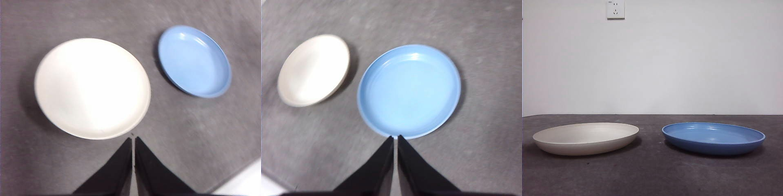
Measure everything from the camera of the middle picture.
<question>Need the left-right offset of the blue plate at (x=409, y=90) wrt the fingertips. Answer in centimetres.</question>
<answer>3.0 cm right</answer>
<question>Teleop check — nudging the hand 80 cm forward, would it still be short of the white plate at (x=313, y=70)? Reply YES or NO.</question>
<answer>NO</answer>
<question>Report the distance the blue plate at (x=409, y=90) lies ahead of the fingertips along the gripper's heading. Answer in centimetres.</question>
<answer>around 24.8 cm</answer>
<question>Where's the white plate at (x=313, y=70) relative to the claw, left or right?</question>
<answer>left</answer>
